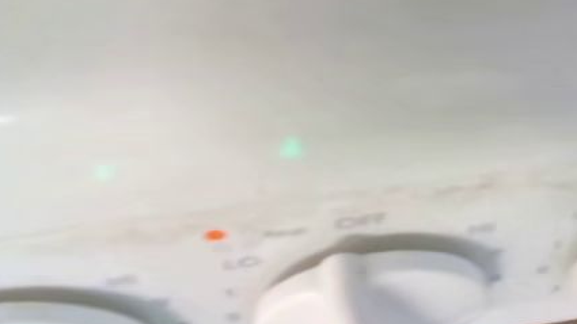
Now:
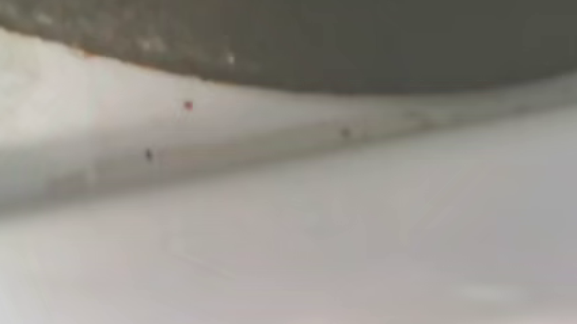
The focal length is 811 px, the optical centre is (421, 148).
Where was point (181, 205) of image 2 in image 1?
out of view
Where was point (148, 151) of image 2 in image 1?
out of view
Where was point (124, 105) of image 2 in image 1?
out of view
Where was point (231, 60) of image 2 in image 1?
out of view
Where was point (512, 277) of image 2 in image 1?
out of view
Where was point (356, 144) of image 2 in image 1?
out of view
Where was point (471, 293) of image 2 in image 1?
out of view
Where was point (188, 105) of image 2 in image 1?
out of view
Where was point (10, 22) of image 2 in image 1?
out of view
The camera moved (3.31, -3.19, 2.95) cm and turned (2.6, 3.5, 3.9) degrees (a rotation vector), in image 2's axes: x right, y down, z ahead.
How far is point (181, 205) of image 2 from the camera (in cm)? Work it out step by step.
Same point in image 1: out of view, so can't triangulate
Depth by eye ≈ 9.9 cm
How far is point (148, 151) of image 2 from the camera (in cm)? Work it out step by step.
Same point in image 1: out of view, so can't triangulate
Depth by eye ≈ 10.8 cm
